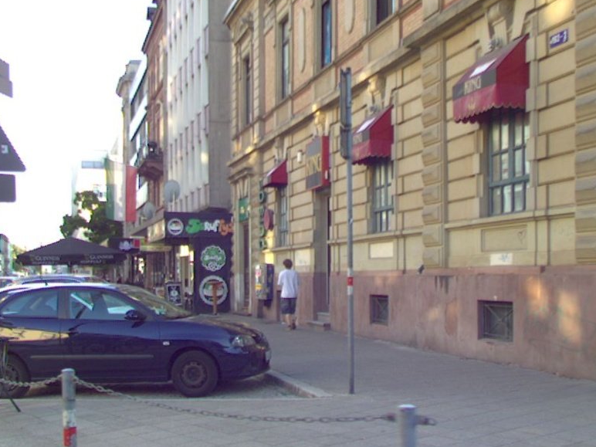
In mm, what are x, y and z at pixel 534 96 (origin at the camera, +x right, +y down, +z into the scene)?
(3076, -1587, 10443)

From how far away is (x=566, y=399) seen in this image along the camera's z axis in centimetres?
737

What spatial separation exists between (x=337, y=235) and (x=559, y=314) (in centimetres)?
813

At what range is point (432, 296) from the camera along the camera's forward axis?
41.9 ft

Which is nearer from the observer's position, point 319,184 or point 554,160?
point 554,160

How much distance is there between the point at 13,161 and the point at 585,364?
7013 millimetres

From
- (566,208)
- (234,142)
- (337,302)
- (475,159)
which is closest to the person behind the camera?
(566,208)

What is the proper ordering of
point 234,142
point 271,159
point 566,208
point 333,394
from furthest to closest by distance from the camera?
1. point 234,142
2. point 271,159
3. point 566,208
4. point 333,394

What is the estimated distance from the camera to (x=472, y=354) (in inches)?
454

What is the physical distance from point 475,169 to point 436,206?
3.66 ft

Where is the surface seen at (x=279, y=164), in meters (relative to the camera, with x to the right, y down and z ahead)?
(-0.52, -1.59, 21.48)

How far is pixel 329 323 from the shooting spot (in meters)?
17.6

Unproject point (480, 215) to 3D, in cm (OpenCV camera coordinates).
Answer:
(265, -10, 1150)

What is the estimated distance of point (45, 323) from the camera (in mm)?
9412

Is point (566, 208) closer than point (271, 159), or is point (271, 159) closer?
point (566, 208)

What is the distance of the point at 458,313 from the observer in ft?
39.2

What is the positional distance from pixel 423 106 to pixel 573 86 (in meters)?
4.07

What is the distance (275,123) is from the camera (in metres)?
22.3

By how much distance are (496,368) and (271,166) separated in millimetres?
13647

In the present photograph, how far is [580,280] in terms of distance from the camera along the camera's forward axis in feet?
30.8

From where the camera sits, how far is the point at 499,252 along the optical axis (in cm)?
1113

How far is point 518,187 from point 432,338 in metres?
3.01

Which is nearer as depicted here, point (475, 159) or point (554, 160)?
point (554, 160)
